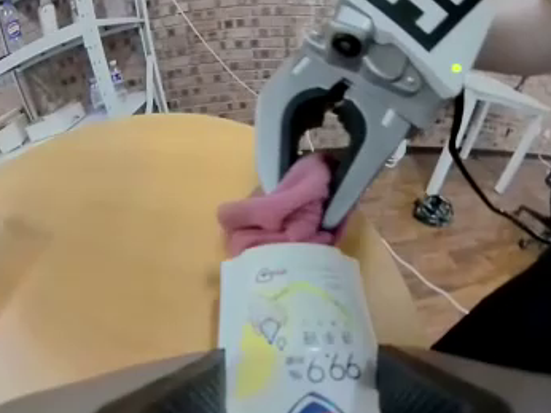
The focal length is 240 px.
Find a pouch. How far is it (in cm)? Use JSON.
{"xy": [304, 385], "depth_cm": 7.9}
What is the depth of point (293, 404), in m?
0.074
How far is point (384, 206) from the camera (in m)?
1.395
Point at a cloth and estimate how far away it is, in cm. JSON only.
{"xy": [274, 211], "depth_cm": 12.3}
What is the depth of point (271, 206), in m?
0.124
